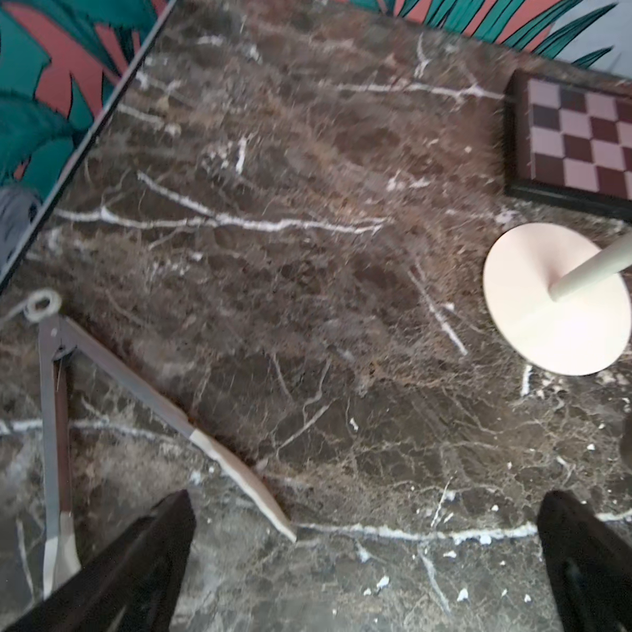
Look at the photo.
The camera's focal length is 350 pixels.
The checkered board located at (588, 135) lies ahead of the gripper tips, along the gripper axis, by 34 cm.
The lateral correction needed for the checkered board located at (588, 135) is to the right.
